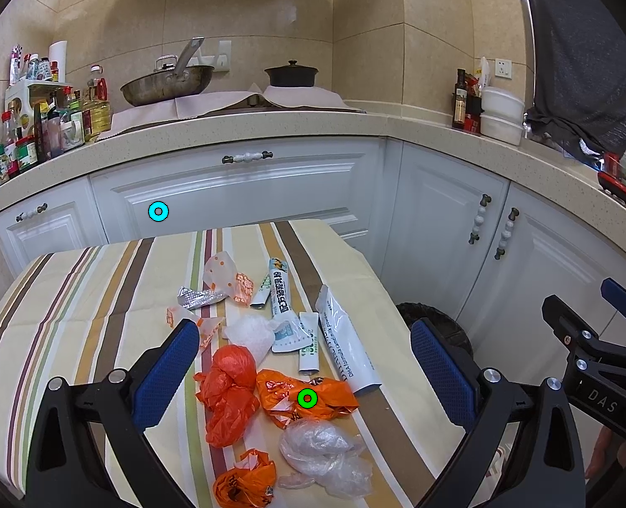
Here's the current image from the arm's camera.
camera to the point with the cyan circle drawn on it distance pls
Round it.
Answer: 52 centimeters, roughly.
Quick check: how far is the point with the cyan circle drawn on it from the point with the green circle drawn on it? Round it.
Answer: Estimated: 54 centimeters.
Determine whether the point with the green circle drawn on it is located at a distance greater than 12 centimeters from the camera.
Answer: Yes
